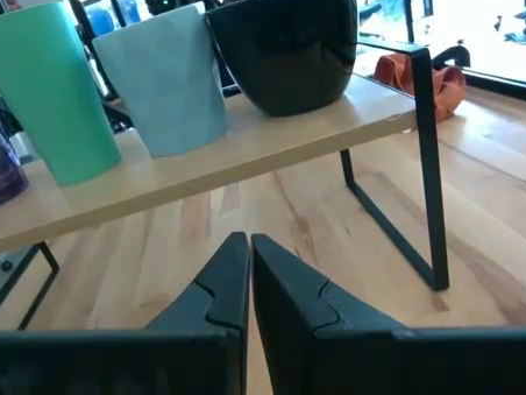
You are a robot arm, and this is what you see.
### If a detector's box for the green cup landed squarely on the light blue mug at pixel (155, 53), is the box displaced to the left or right of where it belongs?
Right.

### Would sliding the light blue mug a little leftward in the image bring it nearer to the green cup?
Yes.

